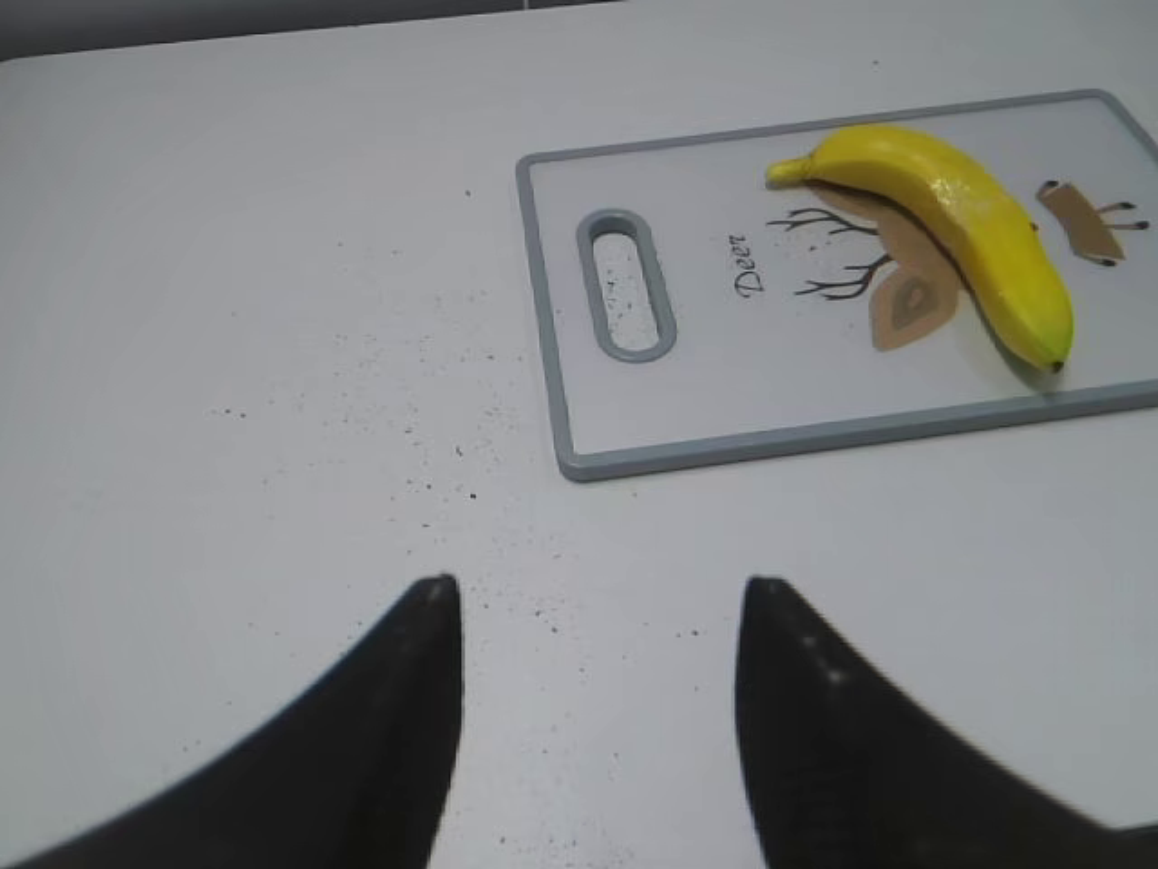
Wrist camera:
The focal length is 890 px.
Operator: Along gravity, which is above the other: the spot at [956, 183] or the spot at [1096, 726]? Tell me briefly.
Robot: Of the spot at [956, 183] and the spot at [1096, 726], the spot at [956, 183] is higher.
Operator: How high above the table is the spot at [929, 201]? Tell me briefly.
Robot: Relative to the table, the height of the spot at [929, 201] is 1.2 inches.
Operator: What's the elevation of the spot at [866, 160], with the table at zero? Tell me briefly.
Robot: The spot at [866, 160] is 1.3 inches above the table.
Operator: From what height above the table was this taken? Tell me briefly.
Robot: The lens's height over the table is 12.9 inches.
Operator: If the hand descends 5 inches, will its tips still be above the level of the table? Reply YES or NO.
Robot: YES
